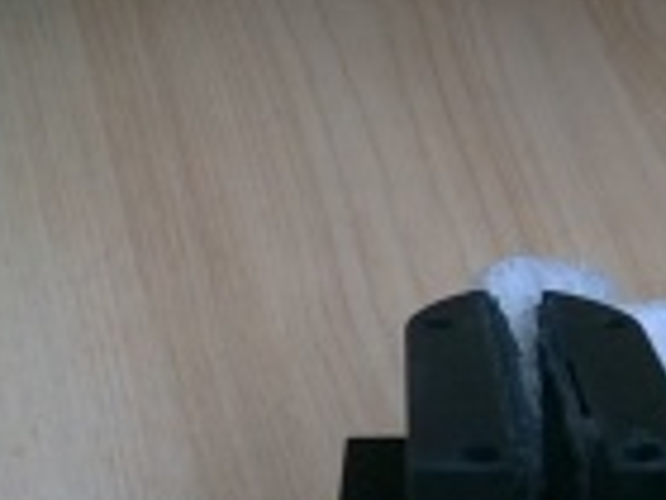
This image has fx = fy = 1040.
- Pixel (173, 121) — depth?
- 17.5 cm
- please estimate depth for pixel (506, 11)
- 19.4 cm
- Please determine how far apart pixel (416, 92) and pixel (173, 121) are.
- 4.2 cm
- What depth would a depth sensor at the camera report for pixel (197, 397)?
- 14.9 cm
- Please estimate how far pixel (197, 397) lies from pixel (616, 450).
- 8.5 cm
